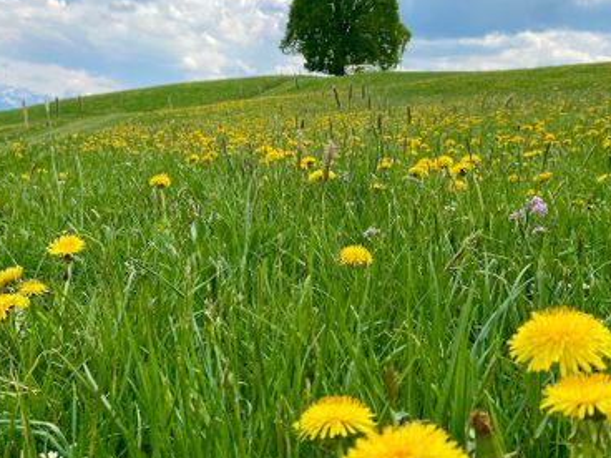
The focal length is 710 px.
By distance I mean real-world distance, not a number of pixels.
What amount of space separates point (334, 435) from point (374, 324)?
3.20 feet

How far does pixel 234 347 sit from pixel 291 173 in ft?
8.67

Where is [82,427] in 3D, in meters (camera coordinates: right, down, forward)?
(-0.49, 0.43, 1.64)

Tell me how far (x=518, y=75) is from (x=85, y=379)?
35005 millimetres

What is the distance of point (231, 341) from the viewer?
5.72ft

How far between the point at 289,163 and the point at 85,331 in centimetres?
301

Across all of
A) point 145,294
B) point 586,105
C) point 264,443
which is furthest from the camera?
point 586,105

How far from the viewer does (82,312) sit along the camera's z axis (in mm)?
2160

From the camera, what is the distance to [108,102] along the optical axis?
41.7 m

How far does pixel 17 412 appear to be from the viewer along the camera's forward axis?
1727 millimetres

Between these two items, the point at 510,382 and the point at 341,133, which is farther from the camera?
the point at 341,133

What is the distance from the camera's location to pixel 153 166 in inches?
239

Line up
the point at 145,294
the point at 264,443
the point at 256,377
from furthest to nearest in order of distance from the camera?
the point at 145,294 > the point at 256,377 > the point at 264,443

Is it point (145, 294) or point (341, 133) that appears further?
point (341, 133)

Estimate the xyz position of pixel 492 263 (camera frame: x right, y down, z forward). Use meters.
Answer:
(0.63, 0.12, 2.39)

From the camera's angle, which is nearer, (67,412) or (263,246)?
(67,412)

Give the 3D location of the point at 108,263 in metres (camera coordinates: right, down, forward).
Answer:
(-0.67, 0.11, 2.49)

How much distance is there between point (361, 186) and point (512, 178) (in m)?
0.88

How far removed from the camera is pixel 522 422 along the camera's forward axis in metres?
1.47

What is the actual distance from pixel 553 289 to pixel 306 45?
213ft

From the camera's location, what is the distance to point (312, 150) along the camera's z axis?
632cm

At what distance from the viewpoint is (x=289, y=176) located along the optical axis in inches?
169

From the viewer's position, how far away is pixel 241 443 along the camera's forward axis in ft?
4.28
